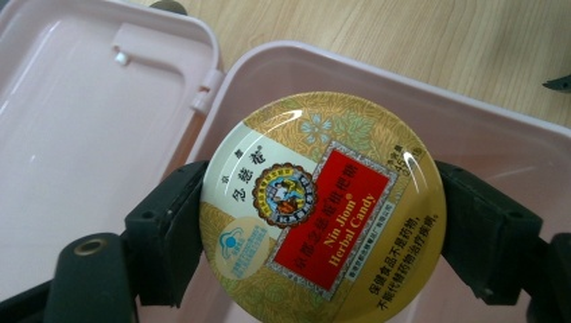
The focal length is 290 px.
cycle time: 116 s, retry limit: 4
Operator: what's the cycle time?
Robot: 116 s
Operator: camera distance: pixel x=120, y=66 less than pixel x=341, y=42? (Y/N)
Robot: Y
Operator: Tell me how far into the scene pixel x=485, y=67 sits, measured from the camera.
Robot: About 25.0 cm
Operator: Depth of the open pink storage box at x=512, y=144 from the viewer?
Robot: About 13.5 cm
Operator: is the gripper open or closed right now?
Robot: It's closed on a round tin, with the jaws held apart by it.
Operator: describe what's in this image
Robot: A black gripper holds a round gold Nin Jiom Herbal Candy tin above an open pale pink plastic box on a wood-grain surface.
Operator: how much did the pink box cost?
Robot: Can't tell from a photo.
